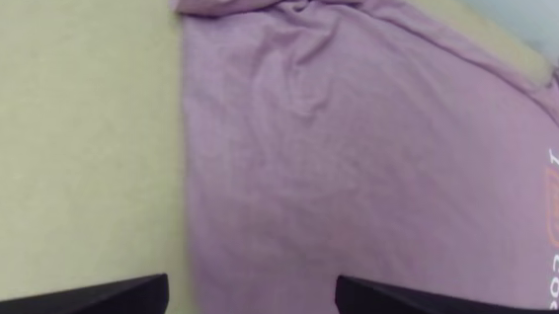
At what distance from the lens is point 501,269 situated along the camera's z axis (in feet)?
0.734

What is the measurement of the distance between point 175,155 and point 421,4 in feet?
0.947

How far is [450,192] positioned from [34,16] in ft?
1.130

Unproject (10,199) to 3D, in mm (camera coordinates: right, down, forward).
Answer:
(-156, 20, 152)

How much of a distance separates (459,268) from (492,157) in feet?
0.358

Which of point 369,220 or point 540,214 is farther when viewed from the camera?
point 540,214

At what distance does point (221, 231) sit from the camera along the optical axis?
18.0 centimetres

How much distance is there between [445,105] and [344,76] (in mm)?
97

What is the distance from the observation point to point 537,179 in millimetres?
274

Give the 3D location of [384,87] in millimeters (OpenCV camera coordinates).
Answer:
(80, -54, 248)

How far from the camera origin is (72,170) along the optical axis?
0.553 feet

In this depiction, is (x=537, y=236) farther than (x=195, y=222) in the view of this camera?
Yes

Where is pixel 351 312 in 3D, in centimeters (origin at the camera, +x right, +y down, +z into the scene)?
(2.2, 4.6, 9.3)

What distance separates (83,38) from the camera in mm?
200

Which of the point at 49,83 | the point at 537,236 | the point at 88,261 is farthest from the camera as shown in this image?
the point at 537,236

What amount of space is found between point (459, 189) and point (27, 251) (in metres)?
0.294

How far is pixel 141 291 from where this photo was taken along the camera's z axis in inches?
3.13

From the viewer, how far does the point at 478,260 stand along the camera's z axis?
22.0 cm

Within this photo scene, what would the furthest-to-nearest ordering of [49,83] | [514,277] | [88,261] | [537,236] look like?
[537,236]
[514,277]
[49,83]
[88,261]

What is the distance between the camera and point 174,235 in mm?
172

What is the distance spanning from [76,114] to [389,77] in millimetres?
223

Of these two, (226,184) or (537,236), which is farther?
(537,236)

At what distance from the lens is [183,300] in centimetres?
16.1
